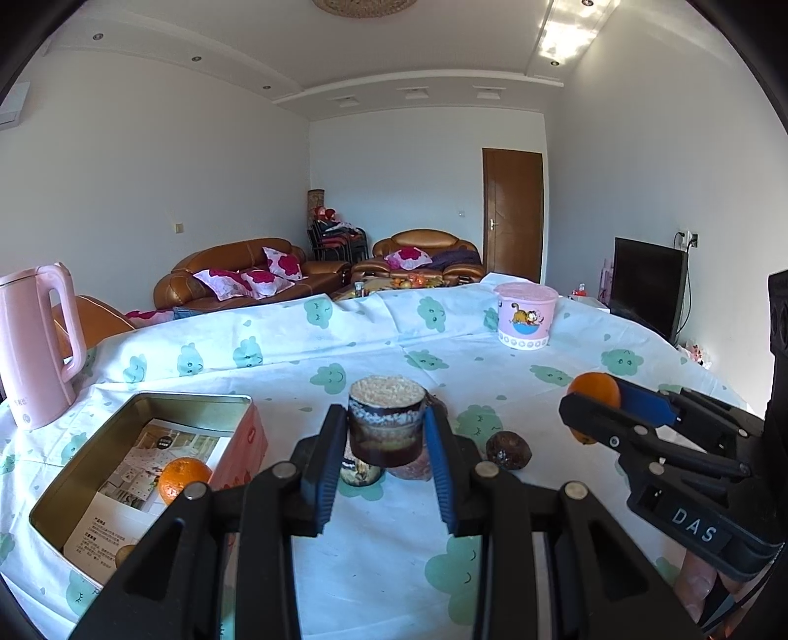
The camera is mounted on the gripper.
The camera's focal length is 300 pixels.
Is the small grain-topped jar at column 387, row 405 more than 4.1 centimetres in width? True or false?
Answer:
false
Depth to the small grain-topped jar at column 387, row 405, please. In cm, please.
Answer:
11.4 centimetres
